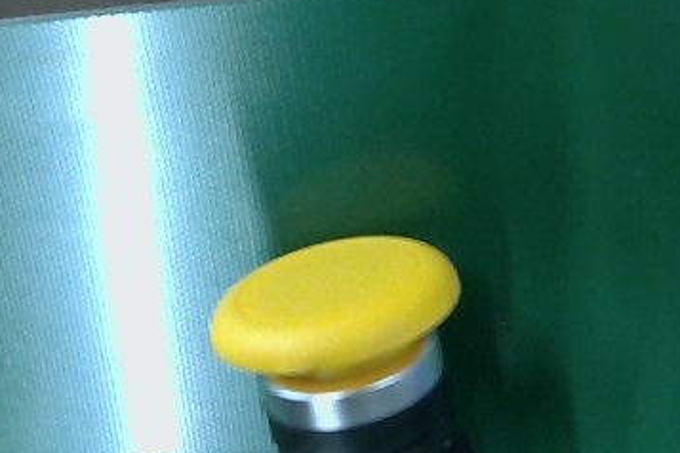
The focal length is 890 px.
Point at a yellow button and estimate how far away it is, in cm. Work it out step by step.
Location: (336, 311)
Edge pixels: (216, 351), (458, 276)
Span in the image = sqrt((458 - 216)^2 + (351 - 276)^2) = 253 px
Physical span: about 3.9 cm
Distance from the camera = focal length * physical span / span in the image = 890 * 3.9 / 253 = 13.7 cm
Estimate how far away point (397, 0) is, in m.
0.14
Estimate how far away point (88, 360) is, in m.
0.17
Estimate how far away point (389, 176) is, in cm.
15.3
